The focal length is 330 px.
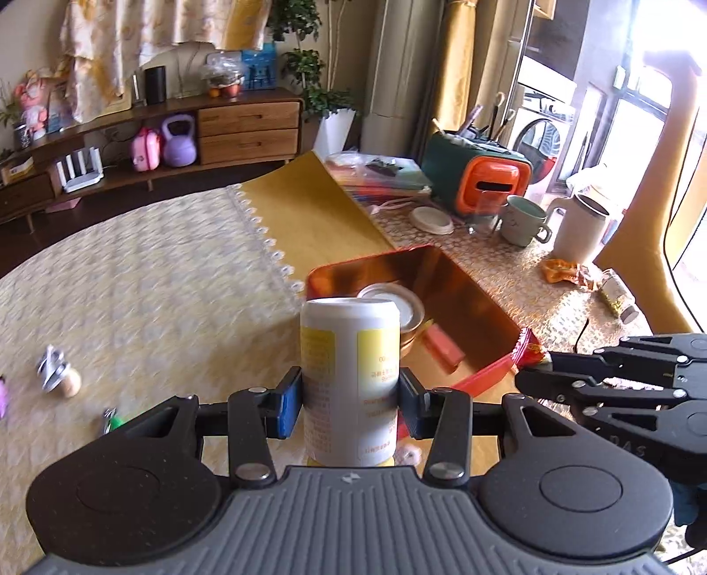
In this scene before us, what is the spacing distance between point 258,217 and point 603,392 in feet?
1.72

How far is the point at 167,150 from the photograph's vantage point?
133.6cm

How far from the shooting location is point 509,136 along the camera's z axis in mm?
1578

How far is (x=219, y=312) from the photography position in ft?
1.21

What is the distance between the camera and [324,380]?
12.1 cm

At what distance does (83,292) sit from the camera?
1.167 feet

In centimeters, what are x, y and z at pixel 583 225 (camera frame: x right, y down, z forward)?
(43.3, -12.7, 49.1)

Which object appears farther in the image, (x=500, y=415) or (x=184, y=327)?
(x=184, y=327)

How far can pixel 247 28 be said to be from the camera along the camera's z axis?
1199 mm

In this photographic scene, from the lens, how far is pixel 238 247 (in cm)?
46.3

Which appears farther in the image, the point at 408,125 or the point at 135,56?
the point at 408,125

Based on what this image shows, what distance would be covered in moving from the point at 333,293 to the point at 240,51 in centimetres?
170.3

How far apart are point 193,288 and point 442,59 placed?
1.55 m

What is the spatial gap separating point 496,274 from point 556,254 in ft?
0.64

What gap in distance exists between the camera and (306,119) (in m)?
1.51

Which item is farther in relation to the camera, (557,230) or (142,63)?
(142,63)

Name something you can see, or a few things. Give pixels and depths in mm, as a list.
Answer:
- white jug (579,232): 503 mm
- green mug (524,219): 532 mm
- red tin box (464,283): 387 mm
- white disc (431,219): 582 mm

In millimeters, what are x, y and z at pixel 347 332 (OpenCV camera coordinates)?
(-1, 14, 122)
